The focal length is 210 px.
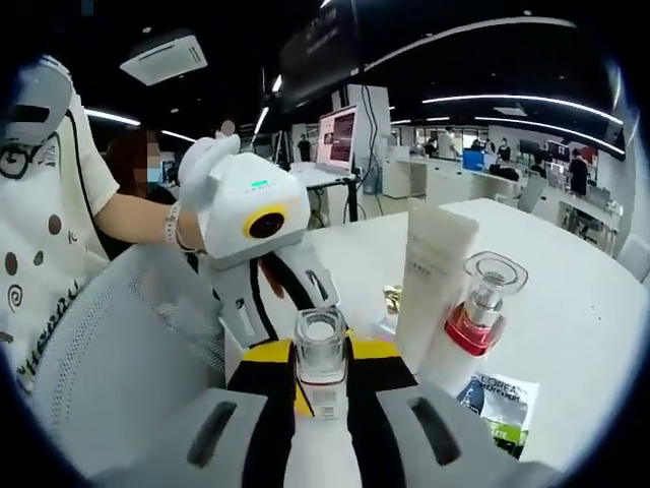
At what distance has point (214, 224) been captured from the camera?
11.1 centimetres

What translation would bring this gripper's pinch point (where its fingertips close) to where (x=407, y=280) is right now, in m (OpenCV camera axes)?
(0.054, -0.028, 0.026)

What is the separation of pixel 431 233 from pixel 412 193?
3744 millimetres

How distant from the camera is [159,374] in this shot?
0.570 ft

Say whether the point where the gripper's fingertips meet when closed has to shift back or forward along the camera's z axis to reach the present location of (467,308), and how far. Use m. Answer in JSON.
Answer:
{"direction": "back", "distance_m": 0.025}

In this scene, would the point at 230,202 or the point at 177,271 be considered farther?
the point at 177,271

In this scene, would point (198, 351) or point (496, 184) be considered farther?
point (496, 184)

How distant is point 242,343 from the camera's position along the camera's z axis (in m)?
0.127

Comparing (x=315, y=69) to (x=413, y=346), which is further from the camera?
(x=315, y=69)

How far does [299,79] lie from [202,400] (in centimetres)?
95.0

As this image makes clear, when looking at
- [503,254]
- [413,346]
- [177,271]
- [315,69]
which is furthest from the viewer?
[315,69]

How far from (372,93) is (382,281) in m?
4.556

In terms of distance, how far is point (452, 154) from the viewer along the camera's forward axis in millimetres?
3792

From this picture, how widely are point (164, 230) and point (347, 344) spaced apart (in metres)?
0.220

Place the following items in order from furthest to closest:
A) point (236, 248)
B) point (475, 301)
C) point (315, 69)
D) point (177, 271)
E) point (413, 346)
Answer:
point (315, 69) → point (177, 271) → point (413, 346) → point (236, 248) → point (475, 301)

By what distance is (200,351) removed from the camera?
0.242 meters

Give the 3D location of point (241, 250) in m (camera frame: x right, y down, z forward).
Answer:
(-0.052, 0.004, 0.131)

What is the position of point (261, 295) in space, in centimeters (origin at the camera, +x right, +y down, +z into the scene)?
(-10.6, 8.9, 35.9)

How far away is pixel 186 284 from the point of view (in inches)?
11.12

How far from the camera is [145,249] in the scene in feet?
0.739

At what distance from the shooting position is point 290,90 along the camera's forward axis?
0.763m

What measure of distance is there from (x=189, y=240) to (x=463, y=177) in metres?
2.727

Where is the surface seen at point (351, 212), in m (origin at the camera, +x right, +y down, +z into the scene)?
(0.124, -0.132, 0.887)

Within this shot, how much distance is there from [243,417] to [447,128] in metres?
5.806

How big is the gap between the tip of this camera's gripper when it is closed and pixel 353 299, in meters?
0.209

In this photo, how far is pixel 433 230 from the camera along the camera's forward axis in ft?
0.409

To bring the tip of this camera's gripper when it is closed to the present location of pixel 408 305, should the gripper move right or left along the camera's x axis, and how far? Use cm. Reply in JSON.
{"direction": "right", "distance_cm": 5.7}
